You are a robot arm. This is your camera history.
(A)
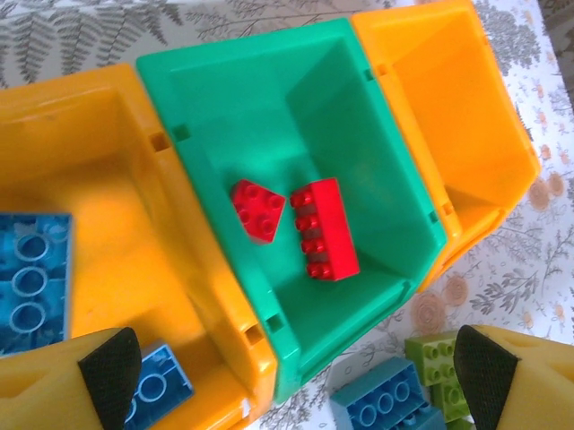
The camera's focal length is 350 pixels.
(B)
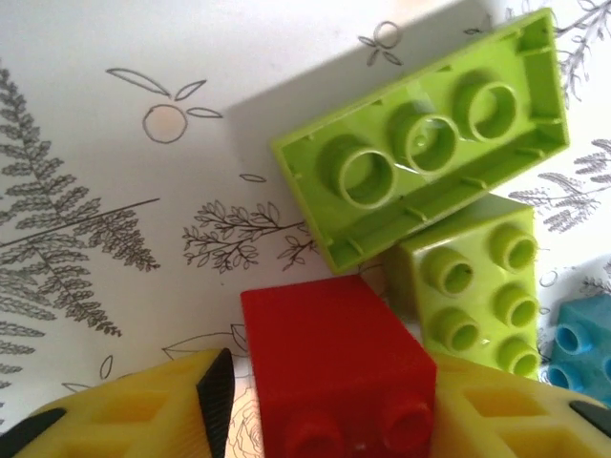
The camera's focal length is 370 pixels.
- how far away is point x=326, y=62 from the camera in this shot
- About 8.1 centimetres
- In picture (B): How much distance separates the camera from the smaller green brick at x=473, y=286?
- About 8.4 centimetres
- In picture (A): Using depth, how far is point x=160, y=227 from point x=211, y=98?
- About 7.7 centimetres
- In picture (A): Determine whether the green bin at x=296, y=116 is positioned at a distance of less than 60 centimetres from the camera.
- Yes
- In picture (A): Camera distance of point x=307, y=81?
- About 22.9 centimetres
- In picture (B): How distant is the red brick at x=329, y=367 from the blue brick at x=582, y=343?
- About 9.5 centimetres
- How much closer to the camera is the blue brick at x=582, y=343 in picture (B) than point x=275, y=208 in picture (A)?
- 10.3 centimetres
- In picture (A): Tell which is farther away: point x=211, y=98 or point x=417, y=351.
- Point x=417, y=351
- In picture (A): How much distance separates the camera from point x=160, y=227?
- About 18.7 centimetres
